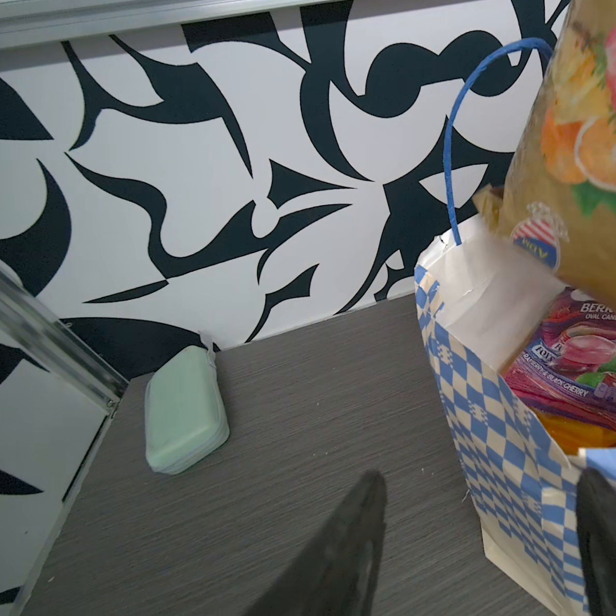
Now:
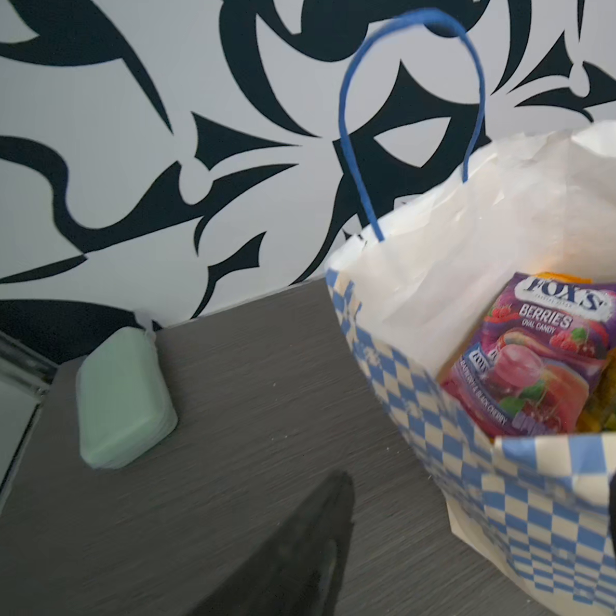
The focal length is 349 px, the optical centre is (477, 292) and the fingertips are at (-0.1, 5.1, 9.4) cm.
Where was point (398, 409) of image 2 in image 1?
[462, 410]
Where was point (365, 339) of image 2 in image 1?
[441, 337]
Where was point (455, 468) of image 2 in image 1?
[515, 476]
